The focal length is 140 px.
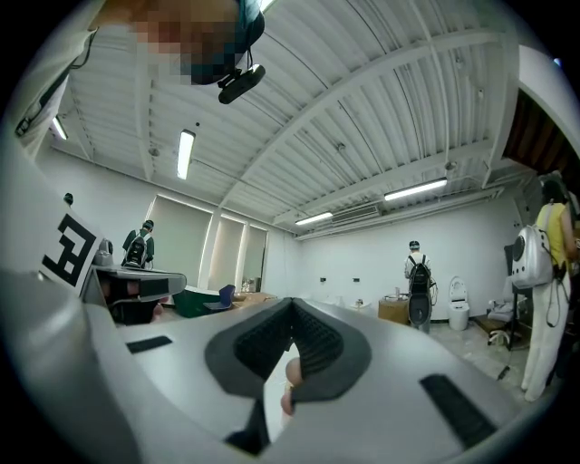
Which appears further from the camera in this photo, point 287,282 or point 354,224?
point 287,282

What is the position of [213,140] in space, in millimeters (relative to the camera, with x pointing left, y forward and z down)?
(1269, 1715, -1420)

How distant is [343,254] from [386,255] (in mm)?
1306

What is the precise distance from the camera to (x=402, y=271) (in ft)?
9.058

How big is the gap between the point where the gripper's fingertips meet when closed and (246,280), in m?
4.331

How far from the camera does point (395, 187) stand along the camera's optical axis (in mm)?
2434

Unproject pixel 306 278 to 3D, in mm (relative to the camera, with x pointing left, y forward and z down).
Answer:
(-441, 4893, 1732)

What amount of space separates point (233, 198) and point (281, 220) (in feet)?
5.065

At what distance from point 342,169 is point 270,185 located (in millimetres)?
1495

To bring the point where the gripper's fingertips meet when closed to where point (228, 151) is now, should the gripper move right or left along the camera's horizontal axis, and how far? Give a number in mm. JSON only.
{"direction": "left", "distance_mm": 1089}

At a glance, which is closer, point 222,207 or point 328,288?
point 222,207

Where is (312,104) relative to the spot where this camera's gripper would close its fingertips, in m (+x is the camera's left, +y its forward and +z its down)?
(-0.194, 1.051, -1.432)

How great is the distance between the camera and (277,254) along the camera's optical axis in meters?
4.766

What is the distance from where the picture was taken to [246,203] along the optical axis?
11.928ft

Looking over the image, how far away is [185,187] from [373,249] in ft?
16.999

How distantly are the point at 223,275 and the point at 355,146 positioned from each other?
417.8cm

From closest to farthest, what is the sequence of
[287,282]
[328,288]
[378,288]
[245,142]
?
[245,142], [378,288], [328,288], [287,282]

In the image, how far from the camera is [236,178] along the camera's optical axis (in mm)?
2320

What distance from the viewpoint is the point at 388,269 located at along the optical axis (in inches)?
119.53

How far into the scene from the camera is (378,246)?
3374 millimetres

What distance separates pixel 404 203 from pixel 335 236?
7.489 feet

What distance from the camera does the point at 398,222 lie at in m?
3.101

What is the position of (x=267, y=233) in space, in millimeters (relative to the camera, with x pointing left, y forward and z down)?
(941, 4697, 51)

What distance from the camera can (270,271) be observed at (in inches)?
174.23

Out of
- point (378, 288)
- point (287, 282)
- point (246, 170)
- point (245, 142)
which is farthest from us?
point (287, 282)

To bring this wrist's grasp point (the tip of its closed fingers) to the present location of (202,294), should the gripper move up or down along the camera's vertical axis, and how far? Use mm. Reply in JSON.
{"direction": "down", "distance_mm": 1226}

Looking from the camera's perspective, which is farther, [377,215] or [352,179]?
[377,215]
